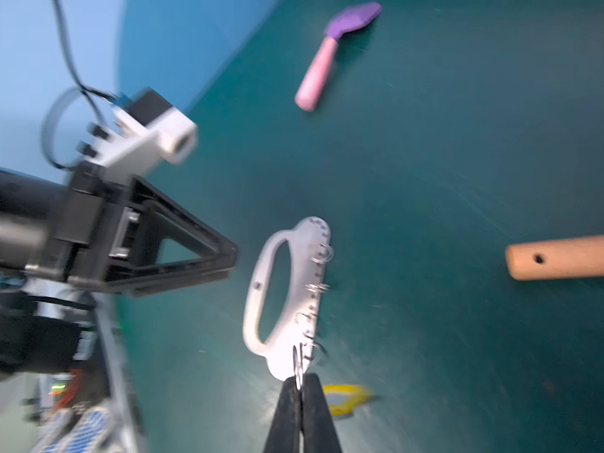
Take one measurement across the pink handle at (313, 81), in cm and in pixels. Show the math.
Real span ≈ 10.5 cm
Edges: (302, 108), (332, 38)
Span in the image = √((332 - 302)² + (108 - 38)²) = 76 px
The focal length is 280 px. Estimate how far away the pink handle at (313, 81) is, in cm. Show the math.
Distance = focal length × real span / span in the image = 280 × 10.5 / 76 = 38.7 cm
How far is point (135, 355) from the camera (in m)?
0.35
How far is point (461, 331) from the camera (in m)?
0.20
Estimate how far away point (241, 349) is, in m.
0.28
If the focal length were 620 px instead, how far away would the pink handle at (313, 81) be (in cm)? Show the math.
Distance = focal length × real span / span in the image = 620 × 10.5 / 76 = 85.7 cm
